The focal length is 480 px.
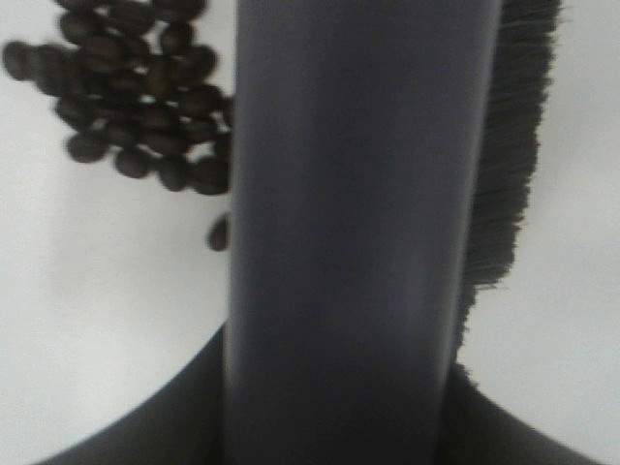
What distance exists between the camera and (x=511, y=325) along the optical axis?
15.3 centimetres

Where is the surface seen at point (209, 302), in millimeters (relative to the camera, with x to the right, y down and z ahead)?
(-29, 25, 139)

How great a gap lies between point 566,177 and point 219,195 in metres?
0.096

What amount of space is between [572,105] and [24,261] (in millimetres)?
149

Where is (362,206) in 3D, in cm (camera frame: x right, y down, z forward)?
(0.7, -0.1, 6.2)

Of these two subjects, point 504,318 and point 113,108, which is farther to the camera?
point 504,318

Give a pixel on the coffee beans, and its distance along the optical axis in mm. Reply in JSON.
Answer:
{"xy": [146, 108], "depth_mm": 114}

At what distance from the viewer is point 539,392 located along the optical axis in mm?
165

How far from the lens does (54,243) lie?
127 mm

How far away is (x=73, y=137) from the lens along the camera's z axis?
11.6 centimetres

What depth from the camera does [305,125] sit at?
62mm

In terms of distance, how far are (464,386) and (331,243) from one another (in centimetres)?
3.9

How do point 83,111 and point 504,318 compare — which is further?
point 504,318

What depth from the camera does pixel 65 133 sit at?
0.382 ft

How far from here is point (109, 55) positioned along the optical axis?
0.108m

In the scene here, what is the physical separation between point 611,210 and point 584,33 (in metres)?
0.052

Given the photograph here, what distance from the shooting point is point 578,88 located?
127 mm
